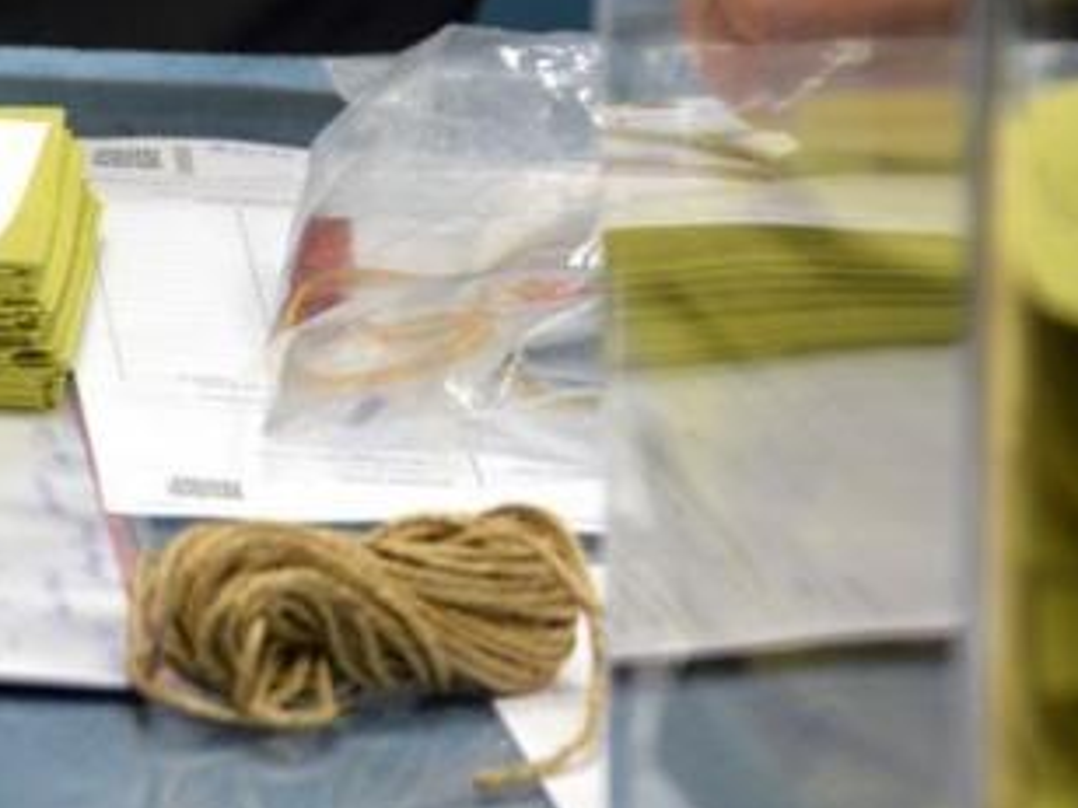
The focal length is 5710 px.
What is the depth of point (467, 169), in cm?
130.6
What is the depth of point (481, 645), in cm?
108.2
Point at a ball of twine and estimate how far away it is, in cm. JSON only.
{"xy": [369, 620], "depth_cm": 107.7}
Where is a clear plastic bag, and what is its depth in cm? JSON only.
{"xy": [449, 260], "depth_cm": 126.4}
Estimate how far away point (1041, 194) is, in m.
0.83
